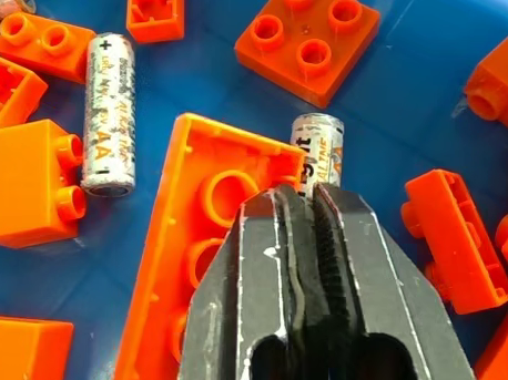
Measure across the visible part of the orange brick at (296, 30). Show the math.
Actual span ≈ 3.1 cm
Opposite edges: (261, 9), (354, 64)
Span in pixels = √((354 − 261)² + (64 − 9)²) = 108 px
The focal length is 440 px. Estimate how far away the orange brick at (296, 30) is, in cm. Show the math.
Depth = focal length × actual span / span in pixels = 440 × 3.1 / 108 = 12.6 cm
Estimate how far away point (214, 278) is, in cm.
6.6
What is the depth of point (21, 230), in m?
0.110
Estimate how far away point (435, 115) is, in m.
0.121
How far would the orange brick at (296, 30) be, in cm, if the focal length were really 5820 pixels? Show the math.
Depth = focal length × actual span / span in pixels = 5820 × 3.1 / 108 = 167.1 cm
